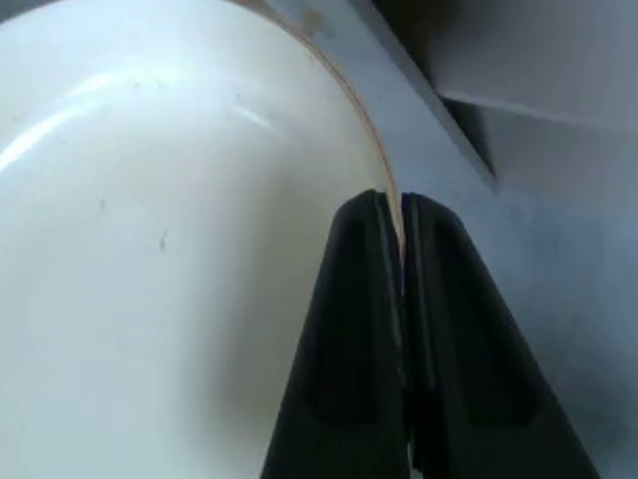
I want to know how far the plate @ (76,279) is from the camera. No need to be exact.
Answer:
The camera is 17 centimeters from the plate @ (76,279).
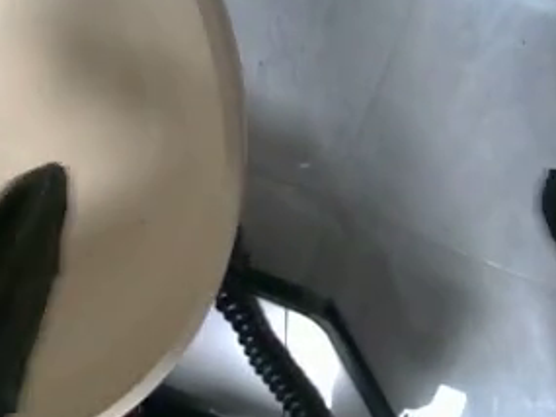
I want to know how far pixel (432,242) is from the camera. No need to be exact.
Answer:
The camera is 65 centimeters from pixel (432,242).
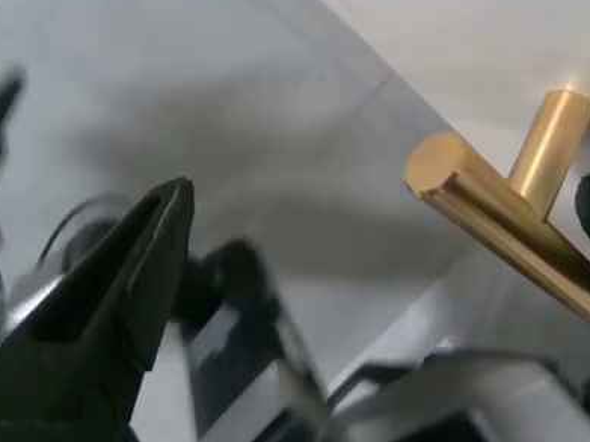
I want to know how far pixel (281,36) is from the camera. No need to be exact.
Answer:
The camera is 56 centimeters from pixel (281,36).
